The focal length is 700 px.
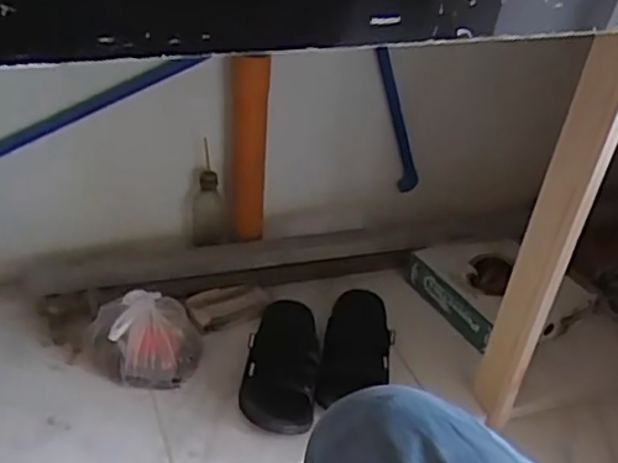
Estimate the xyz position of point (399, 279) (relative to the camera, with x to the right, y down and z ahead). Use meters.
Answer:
(0.156, 0.083, 1.211)

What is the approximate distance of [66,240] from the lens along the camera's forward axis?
1129 millimetres

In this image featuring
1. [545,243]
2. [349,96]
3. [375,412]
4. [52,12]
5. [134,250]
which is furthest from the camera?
[134,250]

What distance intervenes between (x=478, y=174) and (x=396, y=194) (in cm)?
15.1

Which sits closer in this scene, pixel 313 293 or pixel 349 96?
pixel 349 96

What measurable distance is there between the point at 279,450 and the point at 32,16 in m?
0.700

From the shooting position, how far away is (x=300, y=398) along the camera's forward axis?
3.118 ft

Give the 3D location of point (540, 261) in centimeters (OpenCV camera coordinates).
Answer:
(28.1, 3.6, 86.1)

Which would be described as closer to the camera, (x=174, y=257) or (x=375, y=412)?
(x=375, y=412)

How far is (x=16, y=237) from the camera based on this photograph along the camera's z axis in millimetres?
1096

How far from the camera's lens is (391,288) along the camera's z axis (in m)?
1.207

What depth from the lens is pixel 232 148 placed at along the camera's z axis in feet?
3.617

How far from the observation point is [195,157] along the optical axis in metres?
1.107

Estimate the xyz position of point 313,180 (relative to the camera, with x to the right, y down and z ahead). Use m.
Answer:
(0.007, -0.086, 1.189)

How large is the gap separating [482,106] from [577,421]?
1.632ft

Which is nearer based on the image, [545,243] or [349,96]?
[545,243]

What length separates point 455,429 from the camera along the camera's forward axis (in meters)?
0.496

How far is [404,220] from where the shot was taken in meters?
1.286

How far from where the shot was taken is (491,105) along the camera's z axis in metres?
1.131

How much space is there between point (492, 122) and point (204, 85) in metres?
0.491

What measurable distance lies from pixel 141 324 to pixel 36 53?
62.4cm

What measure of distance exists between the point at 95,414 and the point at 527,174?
2.855ft

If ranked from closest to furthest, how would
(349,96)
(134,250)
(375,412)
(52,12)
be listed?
(52,12) → (375,412) → (349,96) → (134,250)
